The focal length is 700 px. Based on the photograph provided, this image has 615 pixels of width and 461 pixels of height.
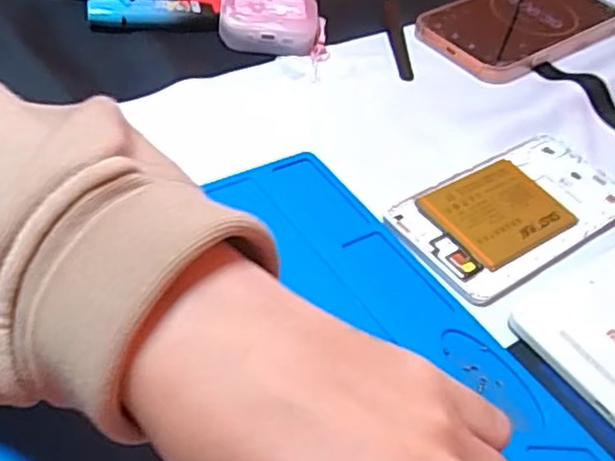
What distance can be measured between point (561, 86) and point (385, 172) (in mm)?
165

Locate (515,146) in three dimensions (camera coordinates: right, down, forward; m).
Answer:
(0.124, -0.050, 0.423)

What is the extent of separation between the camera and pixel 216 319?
17.3 cm

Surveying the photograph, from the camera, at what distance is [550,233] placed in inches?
14.74

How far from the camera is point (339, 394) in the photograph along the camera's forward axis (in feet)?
0.58

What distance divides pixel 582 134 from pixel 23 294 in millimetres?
371

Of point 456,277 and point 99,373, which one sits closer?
point 99,373

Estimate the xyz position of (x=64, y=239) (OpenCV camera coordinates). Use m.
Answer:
(-0.061, 0.002, 0.173)

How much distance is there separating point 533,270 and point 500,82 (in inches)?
7.05

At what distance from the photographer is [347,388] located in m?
0.18

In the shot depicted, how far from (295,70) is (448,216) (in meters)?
0.15

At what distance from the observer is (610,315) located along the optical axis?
33.1 centimetres

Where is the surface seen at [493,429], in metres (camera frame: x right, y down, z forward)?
(0.055, 0.059, 0.210)

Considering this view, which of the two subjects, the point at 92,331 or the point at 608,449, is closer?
the point at 92,331

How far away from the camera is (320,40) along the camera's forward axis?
47.1 centimetres

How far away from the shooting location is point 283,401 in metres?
0.17

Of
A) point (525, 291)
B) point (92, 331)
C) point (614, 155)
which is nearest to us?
point (92, 331)

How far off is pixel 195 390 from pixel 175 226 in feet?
0.14

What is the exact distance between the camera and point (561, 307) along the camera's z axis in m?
0.33

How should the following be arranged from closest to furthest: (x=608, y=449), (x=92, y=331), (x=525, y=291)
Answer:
(x=92, y=331), (x=608, y=449), (x=525, y=291)

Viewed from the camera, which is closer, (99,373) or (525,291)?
(99,373)

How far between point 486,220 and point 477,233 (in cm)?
1.2

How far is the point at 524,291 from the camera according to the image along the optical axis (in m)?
0.34
